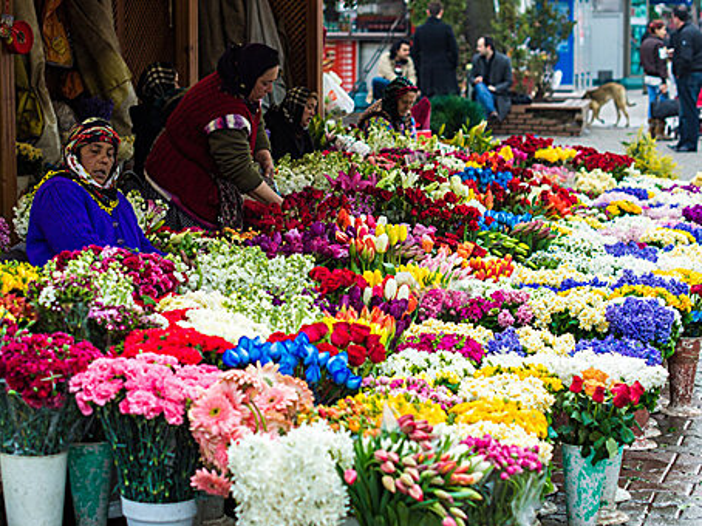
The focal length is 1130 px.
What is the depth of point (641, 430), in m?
5.057
